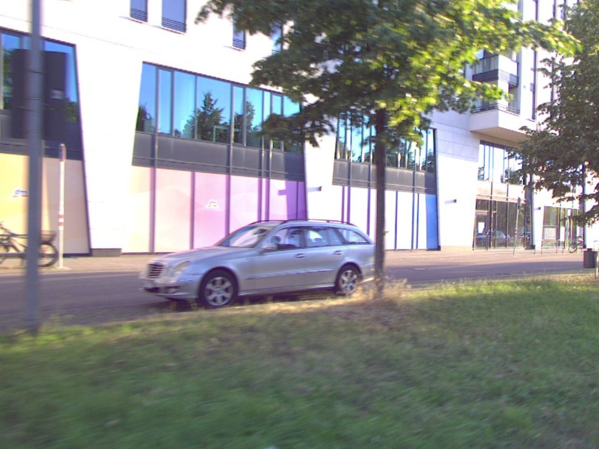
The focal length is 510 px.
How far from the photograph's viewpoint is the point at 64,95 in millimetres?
5798

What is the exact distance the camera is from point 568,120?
13.5 meters

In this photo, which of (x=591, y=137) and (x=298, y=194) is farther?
(x=298, y=194)

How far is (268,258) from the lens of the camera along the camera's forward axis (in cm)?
880

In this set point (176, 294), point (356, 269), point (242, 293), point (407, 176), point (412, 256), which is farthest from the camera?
point (407, 176)

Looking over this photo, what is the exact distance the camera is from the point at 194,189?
66.4 feet

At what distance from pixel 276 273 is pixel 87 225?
11.4m

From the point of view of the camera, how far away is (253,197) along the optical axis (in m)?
21.8

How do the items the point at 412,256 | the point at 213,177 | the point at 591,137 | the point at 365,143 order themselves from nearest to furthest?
the point at 365,143, the point at 591,137, the point at 213,177, the point at 412,256

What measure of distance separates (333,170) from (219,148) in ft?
19.7

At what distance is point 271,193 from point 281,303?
47.7 feet

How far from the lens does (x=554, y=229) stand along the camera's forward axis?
37770 mm

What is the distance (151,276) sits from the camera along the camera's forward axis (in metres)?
8.40

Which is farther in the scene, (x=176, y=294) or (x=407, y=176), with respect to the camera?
(x=407, y=176)

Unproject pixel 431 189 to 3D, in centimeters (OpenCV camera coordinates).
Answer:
(765, -194, 2894)

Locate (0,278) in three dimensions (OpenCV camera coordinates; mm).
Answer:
(-6756, 1183, 12019)

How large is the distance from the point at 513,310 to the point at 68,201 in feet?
49.0

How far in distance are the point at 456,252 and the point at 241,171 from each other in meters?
12.5

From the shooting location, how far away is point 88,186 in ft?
58.4

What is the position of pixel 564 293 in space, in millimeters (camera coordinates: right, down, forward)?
(5158, 1301, 9517)

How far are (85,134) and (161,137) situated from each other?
274 cm

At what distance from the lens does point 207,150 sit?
20546 mm

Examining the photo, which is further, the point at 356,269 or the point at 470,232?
the point at 470,232
